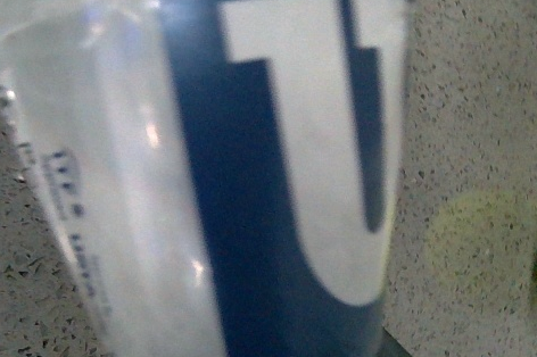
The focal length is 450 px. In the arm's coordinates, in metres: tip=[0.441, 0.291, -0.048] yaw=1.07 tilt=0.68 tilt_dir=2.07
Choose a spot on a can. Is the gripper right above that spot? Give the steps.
Can: pixel (192, 61)
Where the gripper would land: (181, 256)
Gap right in the picture ≈ -0.028 m, ignoring height (the point only appears right of the landing spot because of the viewpoint)
Gap up in the picture ≈ 0.037 m
Picture right, in the arm's axes = (cos(yaw), sin(yaw)) = (cos(1.07), sin(1.07)) = (0.480, 0.877)
Picture up, in the arm's axes = (-sin(yaw), cos(yaw)) = (-0.877, 0.480)
Move = gap right · picture right + gap up · picture up = -0.028 · (0.480, 0.877) + 0.037 · (-0.877, 0.480) = (-0.046, -0.007) m
New position = tip + move = (0.441, 0.291) + (-0.046, -0.007) = (0.395, 0.284) m
Distance to move = √((-0.046)² + (-0.007)²) = 0.047 m
Lined up (within 0.02 m)? 0.047 ≥ 0.02, so no
